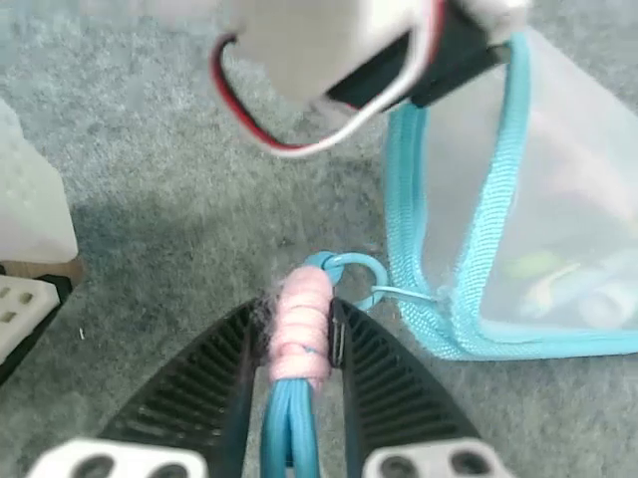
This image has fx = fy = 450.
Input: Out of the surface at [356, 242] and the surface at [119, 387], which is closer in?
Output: the surface at [119, 387]
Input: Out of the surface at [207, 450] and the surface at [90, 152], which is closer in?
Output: the surface at [207, 450]
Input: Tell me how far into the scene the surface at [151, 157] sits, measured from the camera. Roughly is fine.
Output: 23 cm
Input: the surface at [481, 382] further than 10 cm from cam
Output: yes
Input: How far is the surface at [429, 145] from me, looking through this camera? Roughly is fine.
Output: 26 cm
